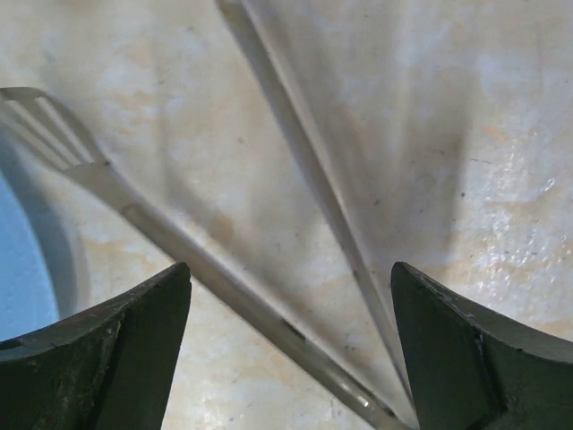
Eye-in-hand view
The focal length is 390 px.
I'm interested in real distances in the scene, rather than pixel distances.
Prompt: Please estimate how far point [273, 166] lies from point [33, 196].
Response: 152 millimetres

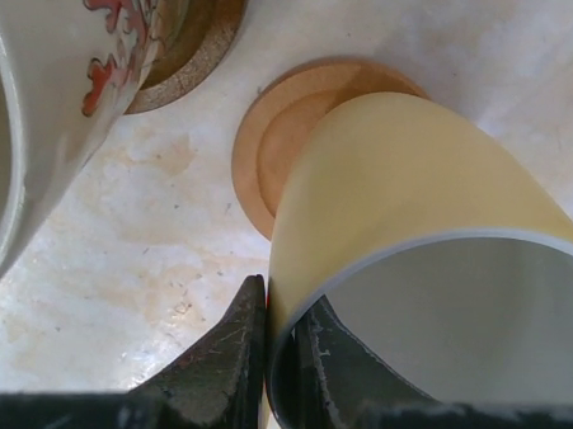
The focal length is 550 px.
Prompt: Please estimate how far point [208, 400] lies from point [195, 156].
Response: 171 millimetres

